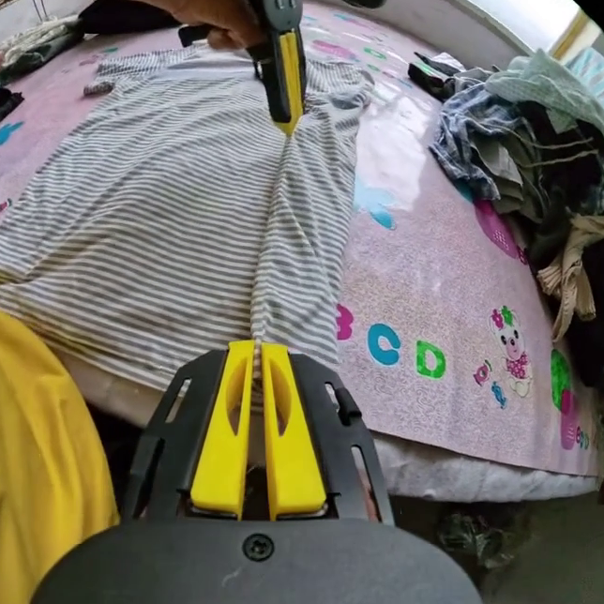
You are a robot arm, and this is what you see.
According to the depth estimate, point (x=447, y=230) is 386 millimeters from the camera.
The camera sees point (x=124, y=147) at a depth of 273 millimeters.
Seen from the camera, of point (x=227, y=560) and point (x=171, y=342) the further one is point (x=171, y=342).
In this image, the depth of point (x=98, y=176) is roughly 247 millimeters.
